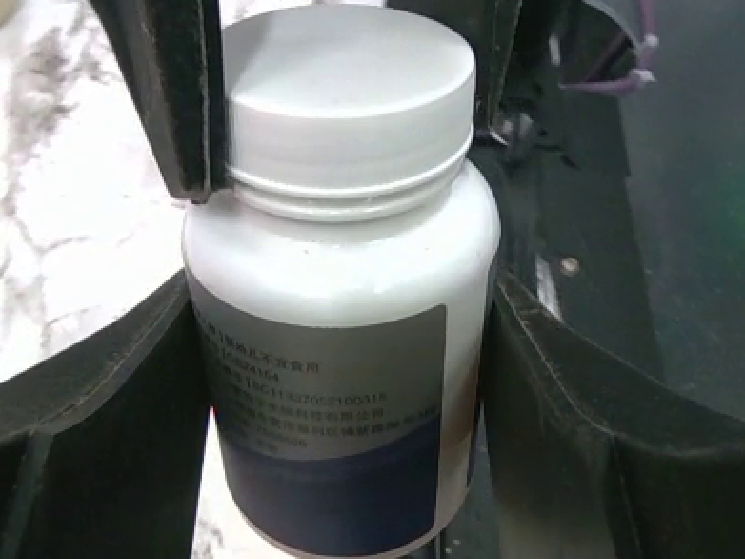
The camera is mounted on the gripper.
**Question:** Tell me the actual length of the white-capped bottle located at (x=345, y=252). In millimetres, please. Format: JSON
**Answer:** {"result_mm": 93}

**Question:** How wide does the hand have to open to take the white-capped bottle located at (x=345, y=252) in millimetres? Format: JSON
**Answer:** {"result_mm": 45}

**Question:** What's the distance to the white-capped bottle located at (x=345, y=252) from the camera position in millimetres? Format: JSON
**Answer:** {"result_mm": 98}

